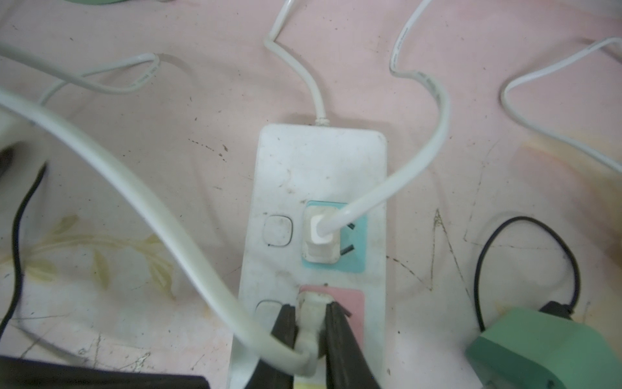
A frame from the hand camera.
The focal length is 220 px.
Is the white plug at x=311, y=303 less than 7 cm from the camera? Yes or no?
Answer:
No
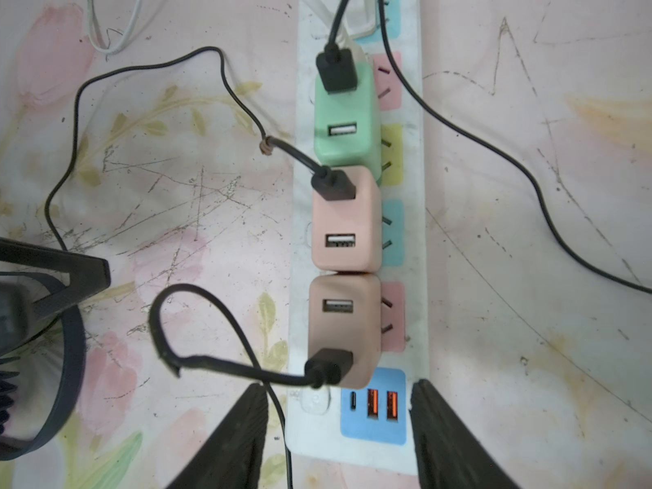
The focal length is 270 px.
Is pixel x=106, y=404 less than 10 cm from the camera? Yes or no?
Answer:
No
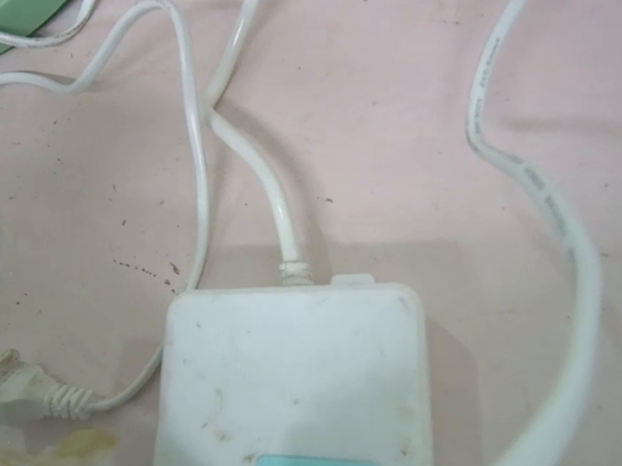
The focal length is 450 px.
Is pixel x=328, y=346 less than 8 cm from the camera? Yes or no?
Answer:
No
